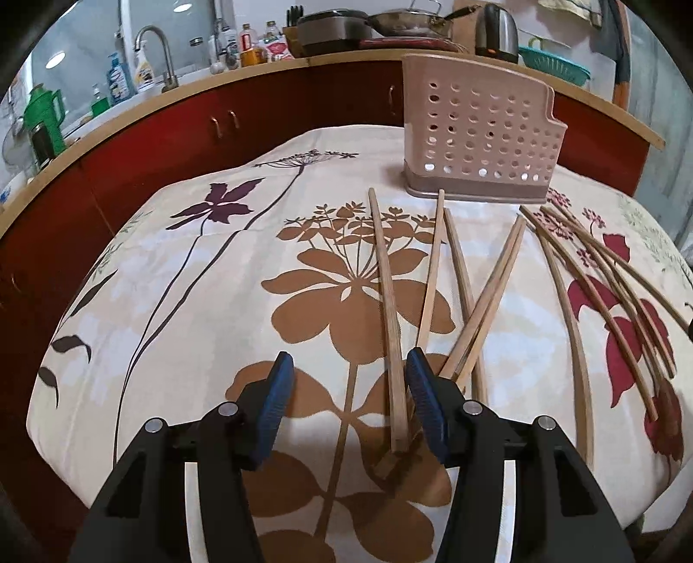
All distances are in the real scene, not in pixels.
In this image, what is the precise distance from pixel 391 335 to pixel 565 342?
12.3cm

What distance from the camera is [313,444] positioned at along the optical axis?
115mm

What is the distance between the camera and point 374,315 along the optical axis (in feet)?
0.535

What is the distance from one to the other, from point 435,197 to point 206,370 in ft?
0.828

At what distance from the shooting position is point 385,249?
20.0 cm

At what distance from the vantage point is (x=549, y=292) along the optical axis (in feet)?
0.531

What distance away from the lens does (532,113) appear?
0.540 ft

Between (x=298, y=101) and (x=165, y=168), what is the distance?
0.505 meters

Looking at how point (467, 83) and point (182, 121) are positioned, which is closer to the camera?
point (467, 83)

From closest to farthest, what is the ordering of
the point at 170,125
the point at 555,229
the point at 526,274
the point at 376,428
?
the point at 376,428 → the point at 526,274 → the point at 555,229 → the point at 170,125

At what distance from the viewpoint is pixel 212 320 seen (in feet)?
0.551

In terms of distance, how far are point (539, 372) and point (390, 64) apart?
82.4 centimetres

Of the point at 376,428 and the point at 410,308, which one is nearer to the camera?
the point at 376,428

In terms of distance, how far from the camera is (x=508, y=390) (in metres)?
0.121

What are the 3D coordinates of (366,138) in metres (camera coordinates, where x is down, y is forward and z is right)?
(-0.284, 0.436, 0.034)

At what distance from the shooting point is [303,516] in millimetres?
90

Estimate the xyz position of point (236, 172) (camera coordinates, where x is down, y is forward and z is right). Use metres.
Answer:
(-0.179, 0.346, -0.168)
